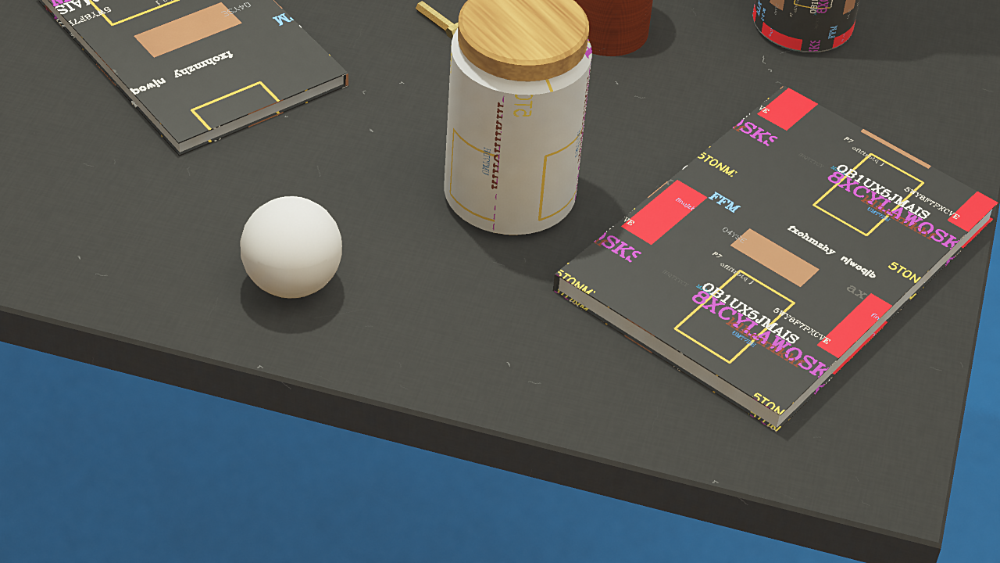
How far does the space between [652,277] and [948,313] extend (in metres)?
0.171

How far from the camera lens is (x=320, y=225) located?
1160mm

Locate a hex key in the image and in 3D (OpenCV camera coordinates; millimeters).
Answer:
[437, 19], at (-40, -168, 1364)

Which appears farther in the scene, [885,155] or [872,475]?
[885,155]

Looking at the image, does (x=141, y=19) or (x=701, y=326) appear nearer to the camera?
(x=701, y=326)

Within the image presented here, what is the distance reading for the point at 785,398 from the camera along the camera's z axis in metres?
1.139

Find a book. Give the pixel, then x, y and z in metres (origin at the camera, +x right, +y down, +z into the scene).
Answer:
(776,254), at (0.158, -0.015, 1.216)

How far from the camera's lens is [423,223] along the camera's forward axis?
123.9 cm

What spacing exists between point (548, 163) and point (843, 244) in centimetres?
17.9

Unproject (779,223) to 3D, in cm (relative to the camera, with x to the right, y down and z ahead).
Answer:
(16.2, -3.4, 123.5)

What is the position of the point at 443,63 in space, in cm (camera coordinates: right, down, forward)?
(-3.6, -13.7, 134.2)

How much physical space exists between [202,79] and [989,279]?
4.681 feet

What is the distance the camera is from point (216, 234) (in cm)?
122.2

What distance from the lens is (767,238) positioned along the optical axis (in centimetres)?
122.5

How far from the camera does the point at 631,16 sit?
1.337 m

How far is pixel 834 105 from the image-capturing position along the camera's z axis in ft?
4.378

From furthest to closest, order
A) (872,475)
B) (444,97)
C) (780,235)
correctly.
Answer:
(444,97), (780,235), (872,475)

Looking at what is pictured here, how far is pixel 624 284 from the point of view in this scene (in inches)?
46.95

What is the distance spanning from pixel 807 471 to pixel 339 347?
0.262 meters
